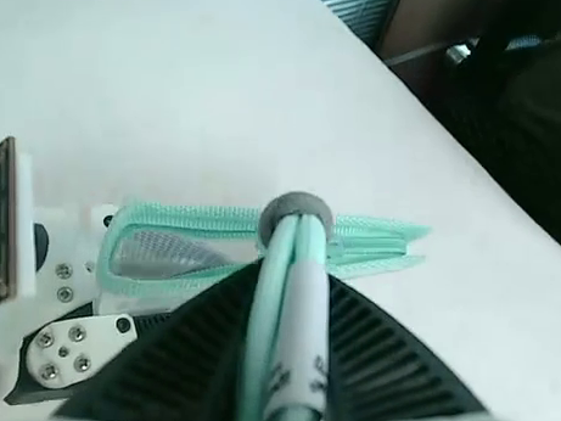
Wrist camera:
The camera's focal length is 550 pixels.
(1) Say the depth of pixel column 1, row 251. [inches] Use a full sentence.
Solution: Pixel column 1, row 251 is at a depth of 5.4 inches.
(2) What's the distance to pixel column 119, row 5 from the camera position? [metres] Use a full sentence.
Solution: The camera sees pixel column 119, row 5 at a depth of 0.533 metres.
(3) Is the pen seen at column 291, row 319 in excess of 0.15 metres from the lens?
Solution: no
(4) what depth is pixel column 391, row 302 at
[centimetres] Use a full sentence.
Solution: In this image, the depth of pixel column 391, row 302 is roughly 43.4 centimetres.
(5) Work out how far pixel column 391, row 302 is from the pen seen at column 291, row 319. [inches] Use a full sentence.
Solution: The vector from pixel column 391, row 302 to the pen seen at column 291, row 319 has a length of 13.5 inches.
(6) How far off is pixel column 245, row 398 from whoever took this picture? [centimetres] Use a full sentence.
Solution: From where the picture was taken, pixel column 245, row 398 is about 10.2 centimetres away.
